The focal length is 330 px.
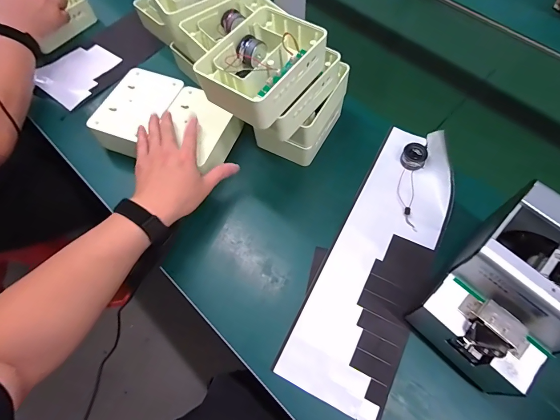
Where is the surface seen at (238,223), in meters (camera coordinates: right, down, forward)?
(-0.062, 0.020, 0.506)

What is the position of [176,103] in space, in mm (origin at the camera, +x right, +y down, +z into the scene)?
(-164, -170, 538)

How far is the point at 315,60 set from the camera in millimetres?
410

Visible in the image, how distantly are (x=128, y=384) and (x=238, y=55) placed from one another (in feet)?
3.439

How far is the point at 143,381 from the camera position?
1.058 m

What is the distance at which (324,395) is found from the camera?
394 mm

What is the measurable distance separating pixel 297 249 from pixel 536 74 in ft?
2.484

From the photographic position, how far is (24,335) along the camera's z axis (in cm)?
34.0

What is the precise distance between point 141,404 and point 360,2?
4.382 ft

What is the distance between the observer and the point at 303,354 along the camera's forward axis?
0.415 metres

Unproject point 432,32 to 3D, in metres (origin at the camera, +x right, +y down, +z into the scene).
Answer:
(0.417, -0.484, 0.876)

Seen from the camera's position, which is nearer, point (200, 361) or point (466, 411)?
point (466, 411)

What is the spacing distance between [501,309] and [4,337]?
48.9 cm

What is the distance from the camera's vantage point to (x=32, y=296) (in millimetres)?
350

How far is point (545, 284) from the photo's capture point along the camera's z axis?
294 millimetres

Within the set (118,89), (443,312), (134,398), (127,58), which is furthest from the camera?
(134,398)

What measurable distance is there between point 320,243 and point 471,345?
0.727 ft

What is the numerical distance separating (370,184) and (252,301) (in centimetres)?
25.2

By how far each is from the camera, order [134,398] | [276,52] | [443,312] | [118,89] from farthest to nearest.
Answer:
1. [134,398]
2. [118,89]
3. [276,52]
4. [443,312]

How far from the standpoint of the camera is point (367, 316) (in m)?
0.429

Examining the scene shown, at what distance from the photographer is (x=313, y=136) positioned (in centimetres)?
49.7

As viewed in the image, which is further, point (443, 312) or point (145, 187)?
point (145, 187)
